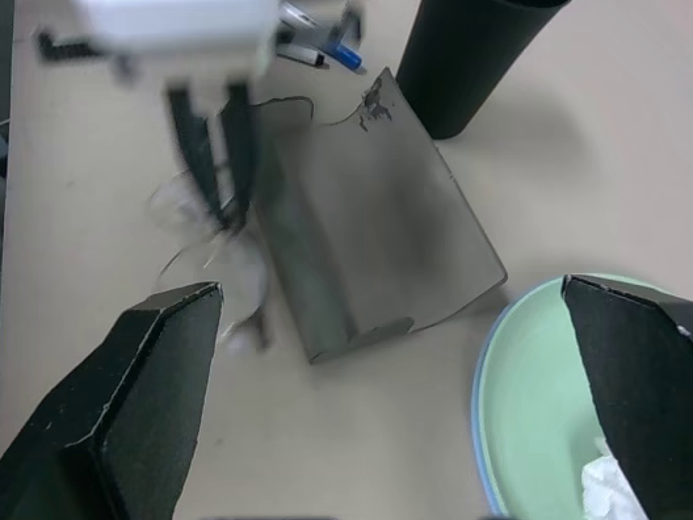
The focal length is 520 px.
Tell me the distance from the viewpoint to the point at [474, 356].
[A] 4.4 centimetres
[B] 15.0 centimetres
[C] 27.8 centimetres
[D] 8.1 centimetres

[C]

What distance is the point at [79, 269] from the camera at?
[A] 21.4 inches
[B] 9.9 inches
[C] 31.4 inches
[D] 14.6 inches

[B]

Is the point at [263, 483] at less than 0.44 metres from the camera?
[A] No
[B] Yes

[B]

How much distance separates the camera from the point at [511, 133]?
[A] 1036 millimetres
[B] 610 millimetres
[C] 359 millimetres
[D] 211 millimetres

[C]

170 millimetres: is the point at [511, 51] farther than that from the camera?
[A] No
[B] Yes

[B]

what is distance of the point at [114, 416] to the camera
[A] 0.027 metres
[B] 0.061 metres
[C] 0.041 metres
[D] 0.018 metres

[B]

